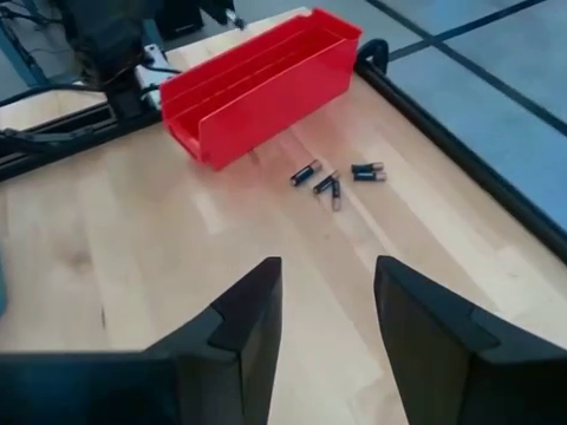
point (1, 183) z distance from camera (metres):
0.573
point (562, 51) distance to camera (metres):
1.993
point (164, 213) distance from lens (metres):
0.510
